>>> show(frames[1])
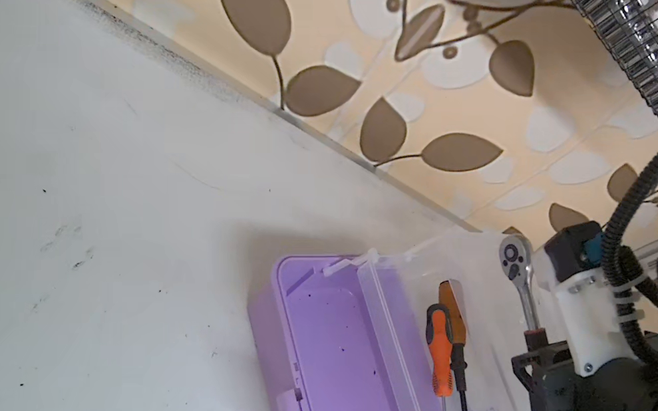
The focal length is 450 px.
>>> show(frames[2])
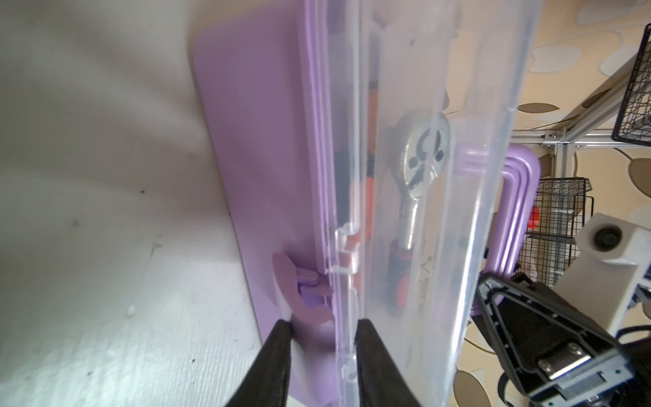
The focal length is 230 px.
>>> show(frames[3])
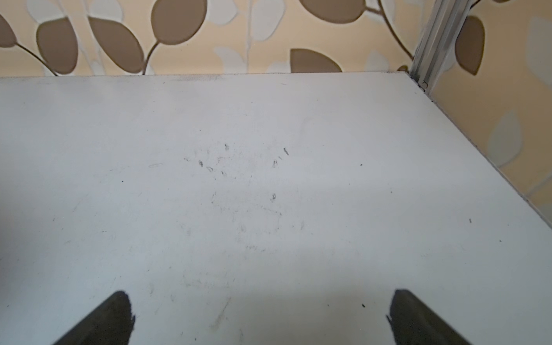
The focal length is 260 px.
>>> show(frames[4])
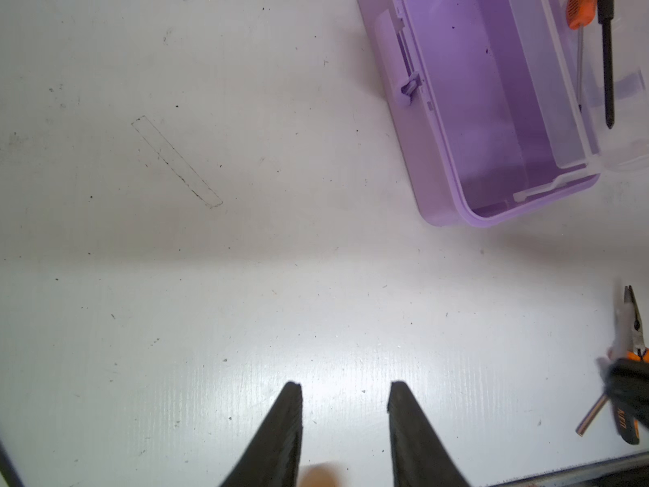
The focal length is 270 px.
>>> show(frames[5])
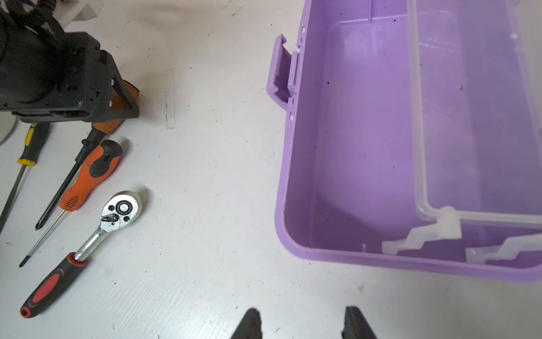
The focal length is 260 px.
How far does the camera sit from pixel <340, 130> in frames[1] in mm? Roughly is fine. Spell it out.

six hundred fifty-five millimetres

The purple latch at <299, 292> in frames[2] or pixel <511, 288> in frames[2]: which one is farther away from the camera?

pixel <511, 288> in frames[2]

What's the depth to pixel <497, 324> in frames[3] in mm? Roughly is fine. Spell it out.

one hundred ninety-two millimetres

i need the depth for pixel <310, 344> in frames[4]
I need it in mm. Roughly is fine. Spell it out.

two hundred forty-four millimetres

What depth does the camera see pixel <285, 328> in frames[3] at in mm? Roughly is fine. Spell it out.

one hundred eighty-three millimetres

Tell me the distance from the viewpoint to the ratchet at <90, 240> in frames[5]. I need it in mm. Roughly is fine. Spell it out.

two hundred eighty millimetres

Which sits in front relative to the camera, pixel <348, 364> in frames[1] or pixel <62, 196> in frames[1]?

pixel <62, 196> in frames[1]

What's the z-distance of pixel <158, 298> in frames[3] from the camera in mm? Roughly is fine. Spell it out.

one hundred ninety millimetres

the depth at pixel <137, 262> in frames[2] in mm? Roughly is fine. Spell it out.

ninety-six millimetres

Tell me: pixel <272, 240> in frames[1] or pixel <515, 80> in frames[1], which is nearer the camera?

pixel <272, 240> in frames[1]

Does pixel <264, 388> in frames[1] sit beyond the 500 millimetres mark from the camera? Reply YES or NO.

NO

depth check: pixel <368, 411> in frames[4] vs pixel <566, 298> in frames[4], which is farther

pixel <566, 298> in frames[4]

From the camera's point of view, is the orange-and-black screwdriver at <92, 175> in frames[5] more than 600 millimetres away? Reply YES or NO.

NO

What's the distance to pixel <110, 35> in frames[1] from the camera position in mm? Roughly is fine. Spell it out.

five hundred nine millimetres

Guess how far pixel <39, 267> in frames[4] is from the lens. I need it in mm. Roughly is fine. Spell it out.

two hundred twenty millimetres

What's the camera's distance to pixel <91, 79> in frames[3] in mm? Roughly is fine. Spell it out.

four hundred eighteen millimetres

